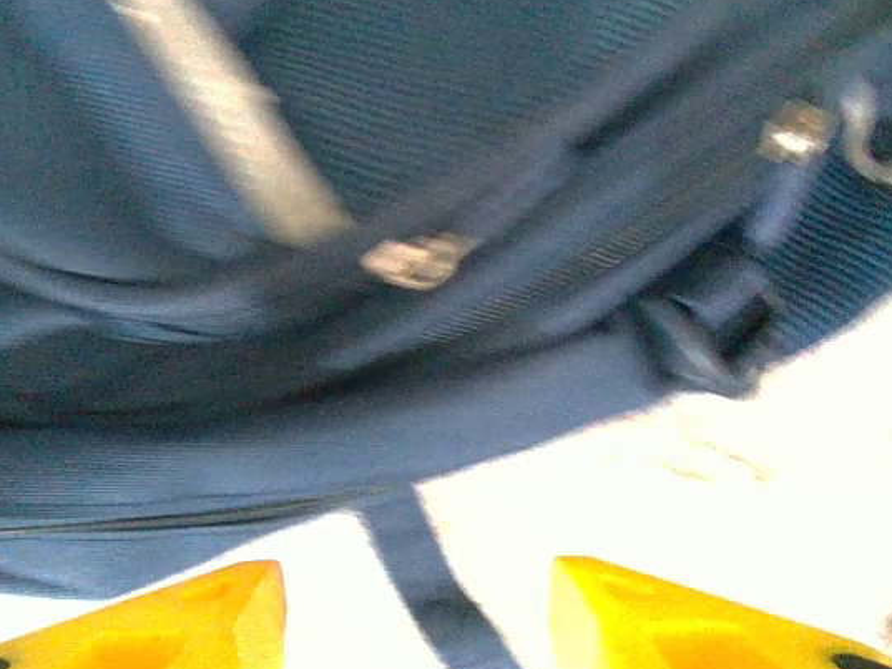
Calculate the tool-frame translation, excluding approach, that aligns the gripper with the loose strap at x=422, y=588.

Move 0.007 m to the right and 0.114 m down.

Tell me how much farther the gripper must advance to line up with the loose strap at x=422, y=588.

0.109 m along the approach axis.

